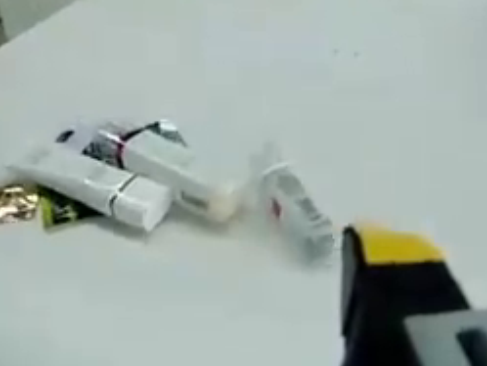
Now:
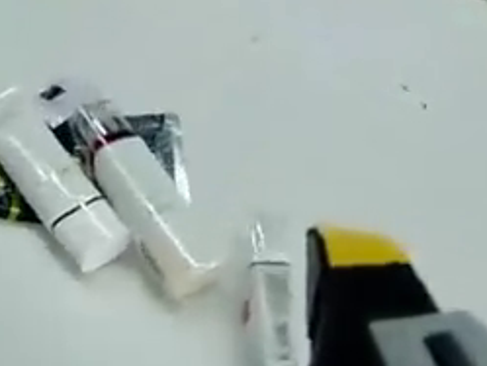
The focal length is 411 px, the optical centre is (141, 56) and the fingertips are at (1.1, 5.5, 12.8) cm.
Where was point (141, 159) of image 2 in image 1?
[156, 142]
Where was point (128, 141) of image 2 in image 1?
[140, 135]
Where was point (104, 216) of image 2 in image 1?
[145, 186]
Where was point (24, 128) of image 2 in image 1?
[57, 159]
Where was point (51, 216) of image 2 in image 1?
[106, 203]
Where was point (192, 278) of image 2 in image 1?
[230, 200]
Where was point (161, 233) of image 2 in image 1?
[191, 181]
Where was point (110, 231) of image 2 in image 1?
[155, 195]
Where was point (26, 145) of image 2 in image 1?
[64, 170]
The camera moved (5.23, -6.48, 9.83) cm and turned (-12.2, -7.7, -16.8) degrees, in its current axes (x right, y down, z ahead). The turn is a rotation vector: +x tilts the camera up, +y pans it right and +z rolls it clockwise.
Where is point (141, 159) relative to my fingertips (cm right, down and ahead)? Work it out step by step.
Match in image 1: (156, 142)
Lens distortion: small
Corrected for the turn = (156, 142) rotated by (12.2, 7.7, 16.8) degrees = (198, 63)
Parallax in y = 63 - 159 = -96 px
Pixels from centre = 63 - 56 = 7 px
Depth = (focal length * move down - pixels from centre * move ahead) / parallax = (411 * (-6.48) - 7 * 9.83) / (-96) = (-2663.28 - 68.81) / (-96) = -2732.09 / (-96) = 28.5 cm
Right of the camera: about 0.0 cm
Down from the camera: about 7.3 cm
Offset = (right, down, depth) - fingertips = (0.0, 7.3, 28.5) - (1.1, 5.5, 12.8) = (-1.1, 1.8, 15.7) cm
Would the fingertips close on that exact spot? no
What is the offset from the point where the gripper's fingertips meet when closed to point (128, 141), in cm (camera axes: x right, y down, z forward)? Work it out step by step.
Match in image 1: (140, 135)
Lens distortion: small
Corrected for the turn = (140, 135) rotated by (12.2, 7.7, 16.8) degrees = (185, 52)
Parallax in y = 52 - 141 = -89 px
Pixels from centre = 52 - 56 = -4 px
Depth = (focal length * move down - pixels from centre * move ahead) / parallax = (411 * (-6.48) - (-4) * 9.83) / (-89) = (-2663.28 - (-39.32)) / (-89) = -2623.96 / (-89) = 29.5 cm
Right of the camera = (x - centre x) * depth / focal length = (128 - 141) * 29.5 / 411 = -0.9 cm
Down from the camera = (y - centre y) * depth / focal length = (141 - 56) * 29.5 / 411 = 6.1 cm
Offset = (right, down, depth) - fingertips = (-0.9, 6.1, 29.5) - (1.1, 5.5, 12.8) = (-2.0, 0.6, 16.7) cm
Would the fingertips close on that exact spot? no
